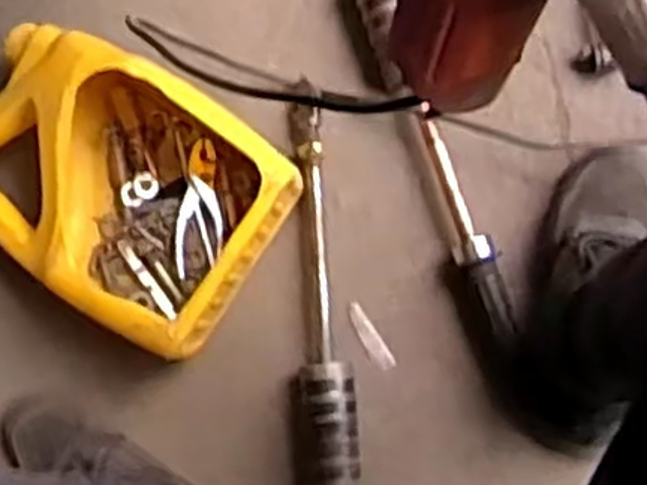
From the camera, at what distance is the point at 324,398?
86.7cm

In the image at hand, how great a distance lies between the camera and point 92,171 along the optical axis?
3.005 feet

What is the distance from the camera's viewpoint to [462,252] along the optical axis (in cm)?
87.9

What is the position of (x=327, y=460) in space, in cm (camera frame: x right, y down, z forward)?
(0.2, 19.0, 86.7)

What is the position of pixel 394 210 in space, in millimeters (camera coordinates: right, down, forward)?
(62, -29, 904)

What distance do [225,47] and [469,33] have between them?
22.80 inches

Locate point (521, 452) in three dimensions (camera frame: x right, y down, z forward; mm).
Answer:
(170, 183, 877)

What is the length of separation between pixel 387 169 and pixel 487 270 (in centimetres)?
12.7

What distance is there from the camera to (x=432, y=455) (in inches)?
35.12

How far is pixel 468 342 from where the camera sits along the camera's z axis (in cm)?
89.6

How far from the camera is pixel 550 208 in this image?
34.67 inches

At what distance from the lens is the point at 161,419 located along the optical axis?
0.92 m

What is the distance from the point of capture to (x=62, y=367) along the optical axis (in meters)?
0.93

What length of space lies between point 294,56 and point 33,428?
42.0 centimetres

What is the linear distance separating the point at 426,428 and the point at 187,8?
45.0cm

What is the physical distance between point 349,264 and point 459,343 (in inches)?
4.71

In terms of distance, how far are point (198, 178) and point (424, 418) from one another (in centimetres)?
29.7

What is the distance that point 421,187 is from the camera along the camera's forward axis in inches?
35.47
